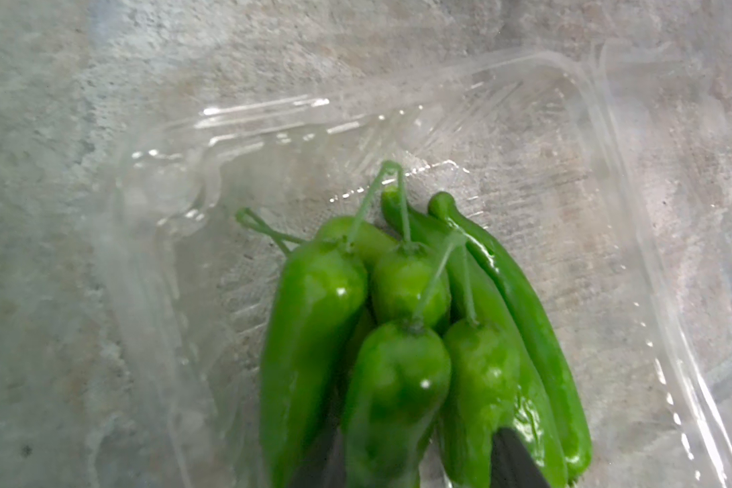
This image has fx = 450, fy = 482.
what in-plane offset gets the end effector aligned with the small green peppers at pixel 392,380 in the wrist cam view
0.6 centimetres to the left and 0.7 centimetres up
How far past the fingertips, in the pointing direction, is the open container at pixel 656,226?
12.2 centimetres
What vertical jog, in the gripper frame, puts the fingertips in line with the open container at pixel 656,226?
2.4 centimetres down
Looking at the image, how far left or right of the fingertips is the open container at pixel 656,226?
11.4 centimetres to the right
